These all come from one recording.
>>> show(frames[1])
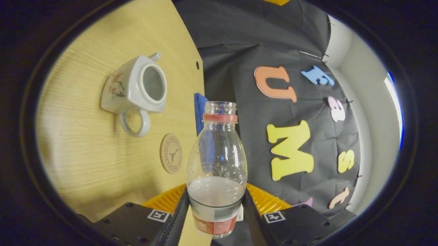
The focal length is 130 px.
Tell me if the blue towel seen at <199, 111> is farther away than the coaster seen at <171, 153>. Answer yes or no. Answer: yes
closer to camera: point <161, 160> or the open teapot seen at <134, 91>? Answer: open teapot seen at <134, 91>
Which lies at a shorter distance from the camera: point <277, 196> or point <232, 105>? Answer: point <232, 105>
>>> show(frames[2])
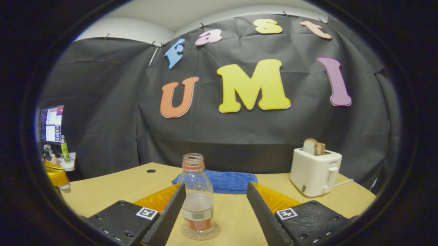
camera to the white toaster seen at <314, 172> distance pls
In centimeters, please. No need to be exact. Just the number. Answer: 24
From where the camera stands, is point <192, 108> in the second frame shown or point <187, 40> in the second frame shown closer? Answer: point <192, 108> in the second frame shown
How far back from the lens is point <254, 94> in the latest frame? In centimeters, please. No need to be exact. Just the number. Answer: 54
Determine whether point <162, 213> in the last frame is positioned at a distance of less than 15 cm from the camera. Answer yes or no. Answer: yes
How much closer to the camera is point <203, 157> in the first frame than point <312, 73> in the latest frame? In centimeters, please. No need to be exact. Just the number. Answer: 30
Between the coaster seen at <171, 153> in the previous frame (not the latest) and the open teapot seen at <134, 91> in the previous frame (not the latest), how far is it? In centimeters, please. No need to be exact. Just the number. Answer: 21
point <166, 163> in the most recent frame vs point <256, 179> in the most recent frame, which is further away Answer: point <166, 163> in the most recent frame
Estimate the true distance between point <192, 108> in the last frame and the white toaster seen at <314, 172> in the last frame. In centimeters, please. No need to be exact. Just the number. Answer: 67
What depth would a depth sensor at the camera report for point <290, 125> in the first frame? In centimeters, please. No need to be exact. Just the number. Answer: 63
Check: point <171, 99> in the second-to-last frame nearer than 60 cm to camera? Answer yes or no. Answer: yes
